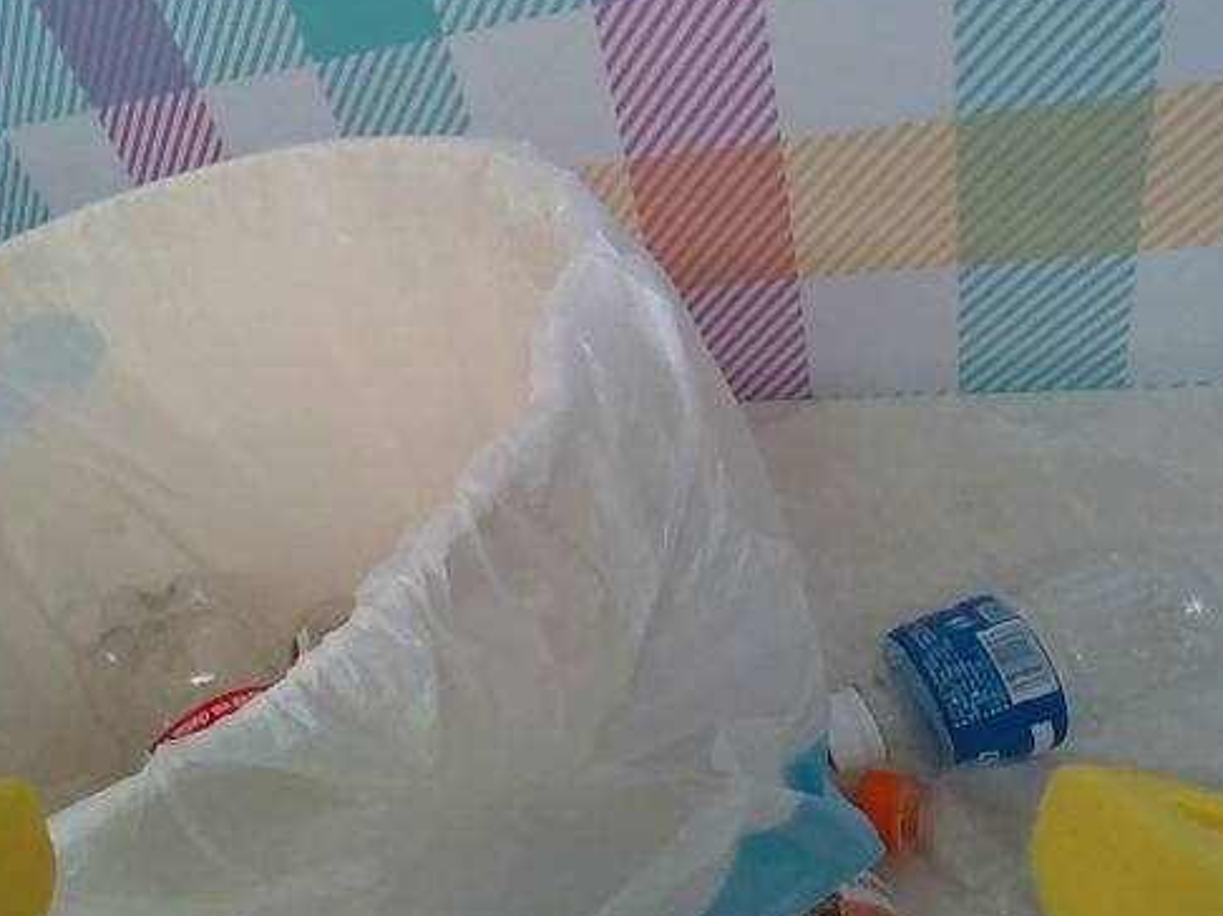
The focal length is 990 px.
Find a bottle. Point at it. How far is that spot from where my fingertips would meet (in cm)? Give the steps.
Where the fingertips would meet: at (537, 824), depth ≈ 9.3 cm
Bottle: at (990, 675), depth ≈ 37.5 cm
Ahead = object depth - fingertip depth = 37.5 - 9.3 = 28.2 cm
Right of the fingertips ≈ 17.7 cm
Down from the fingertips ≈ 5.0 cm
Total distance = sqrt(ahead^2 + right^2 + down^2) = sqrt(28.2^2 + 17.7^2 + 5.0^2) = 33.7 cm
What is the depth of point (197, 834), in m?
0.134
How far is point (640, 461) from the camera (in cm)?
16.9
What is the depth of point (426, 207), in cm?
30.0
